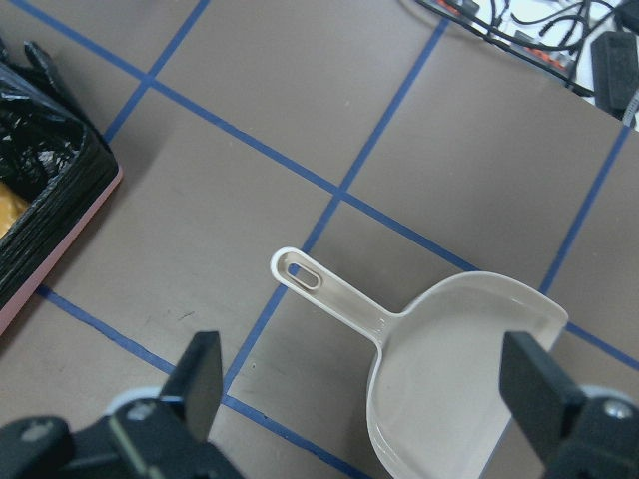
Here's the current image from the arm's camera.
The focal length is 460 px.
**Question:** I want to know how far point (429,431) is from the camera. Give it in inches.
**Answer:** Roughly 18.6 in.

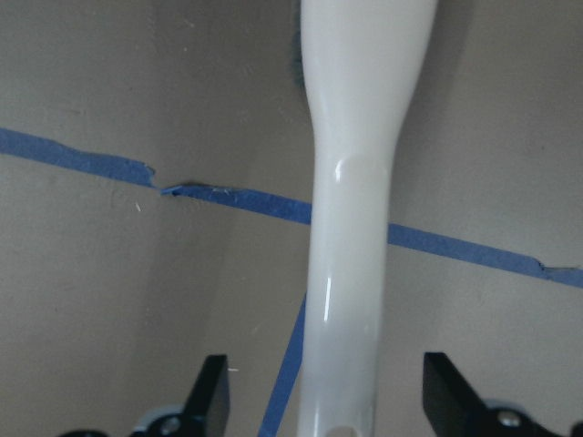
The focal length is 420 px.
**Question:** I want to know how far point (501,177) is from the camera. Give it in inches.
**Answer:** Roughly 7.5 in.

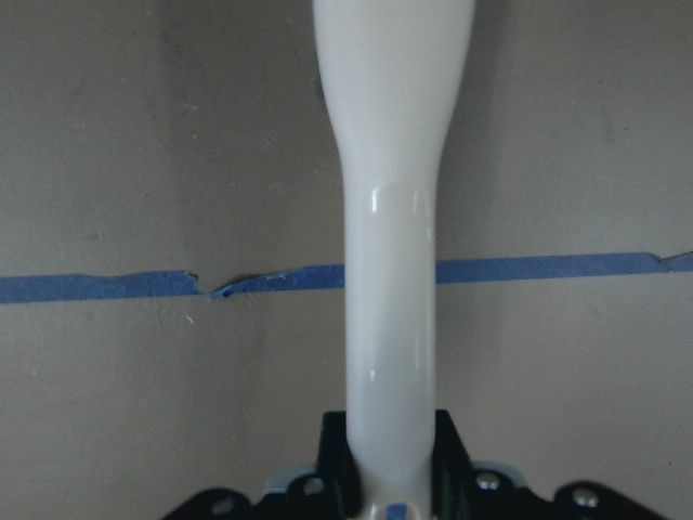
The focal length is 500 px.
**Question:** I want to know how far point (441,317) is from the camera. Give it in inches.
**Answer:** Roughly 8.1 in.

